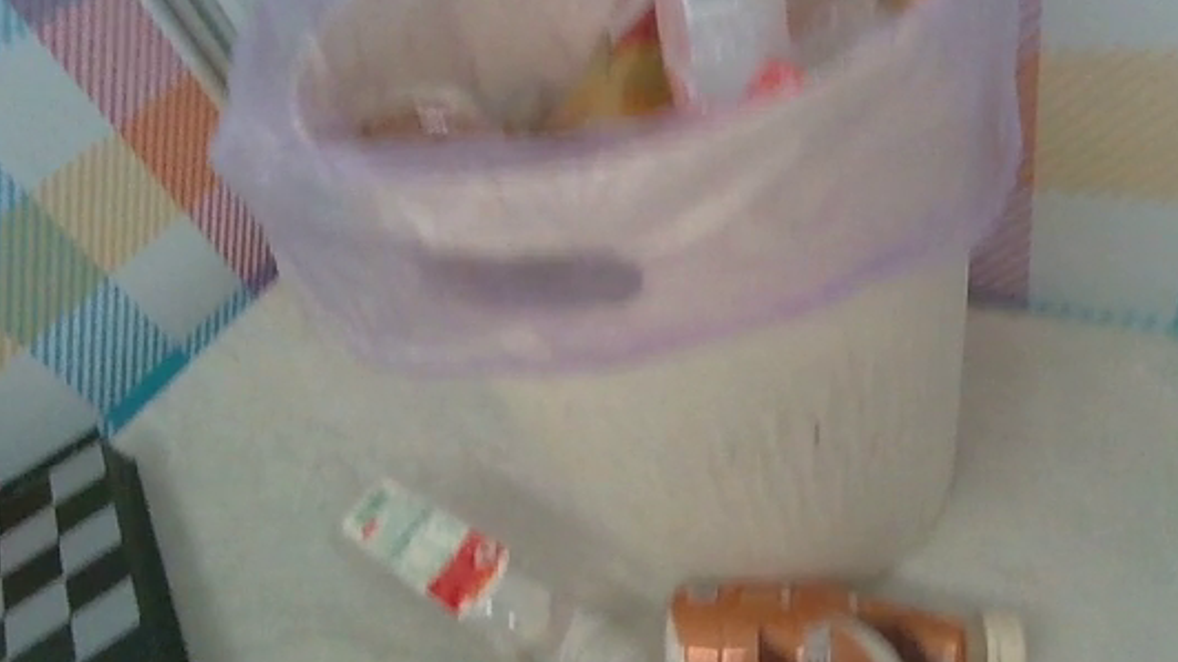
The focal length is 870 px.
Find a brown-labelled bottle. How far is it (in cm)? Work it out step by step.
Location: (753, 647)
Opposite edges: (665, 646), (1024, 646)
Apparent size = 1024 − 665 = 359 px
Actual size ≈ 16.2 cm
Depth = focal length × actual size ÷ apparent size = 870 × 16.2 ÷ 359 = 39.3 cm
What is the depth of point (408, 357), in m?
0.307
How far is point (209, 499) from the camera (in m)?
0.634
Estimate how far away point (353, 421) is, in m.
0.649
